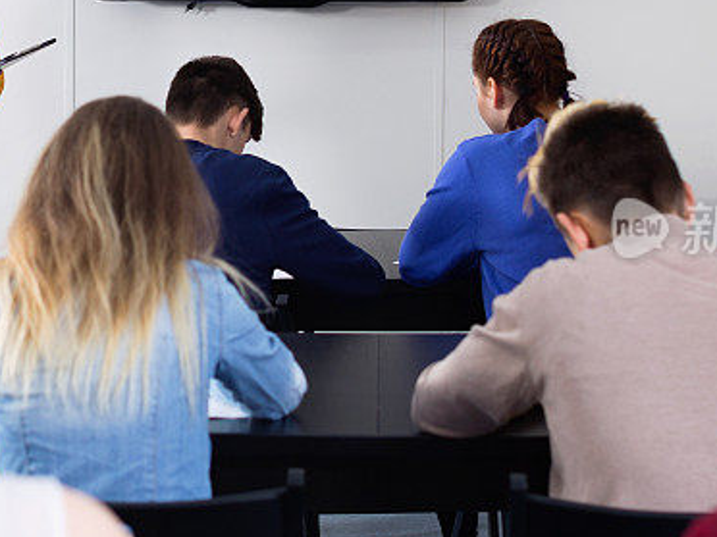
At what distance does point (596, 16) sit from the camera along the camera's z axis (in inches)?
197

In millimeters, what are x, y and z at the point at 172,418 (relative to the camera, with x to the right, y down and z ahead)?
(-238, 192, 2019)

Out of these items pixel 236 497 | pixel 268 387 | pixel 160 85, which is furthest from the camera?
pixel 160 85

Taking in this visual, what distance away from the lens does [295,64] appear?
5.00 meters

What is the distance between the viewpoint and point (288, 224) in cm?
344

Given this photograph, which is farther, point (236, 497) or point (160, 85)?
point (160, 85)

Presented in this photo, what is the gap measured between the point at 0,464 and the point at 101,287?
279 millimetres

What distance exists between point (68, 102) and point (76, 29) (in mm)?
234

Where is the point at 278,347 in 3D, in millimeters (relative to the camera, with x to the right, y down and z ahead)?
(-115, 113, 2267)

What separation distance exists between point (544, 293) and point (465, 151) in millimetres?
1357

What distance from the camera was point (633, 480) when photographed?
6.47 ft

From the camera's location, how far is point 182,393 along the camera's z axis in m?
2.03

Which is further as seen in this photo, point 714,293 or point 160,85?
point 160,85

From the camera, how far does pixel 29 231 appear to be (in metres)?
2.03

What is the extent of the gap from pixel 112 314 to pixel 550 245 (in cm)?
159

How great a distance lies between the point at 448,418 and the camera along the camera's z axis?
222cm

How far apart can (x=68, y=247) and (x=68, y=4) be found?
3130 millimetres

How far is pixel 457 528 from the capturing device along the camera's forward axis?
3.40m

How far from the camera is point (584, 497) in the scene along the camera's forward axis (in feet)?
6.68

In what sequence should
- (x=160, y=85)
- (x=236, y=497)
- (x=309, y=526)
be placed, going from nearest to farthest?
(x=236, y=497), (x=309, y=526), (x=160, y=85)

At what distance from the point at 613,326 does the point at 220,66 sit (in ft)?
5.56

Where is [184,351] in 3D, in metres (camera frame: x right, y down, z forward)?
(-0.22, 0.11, 2.02)
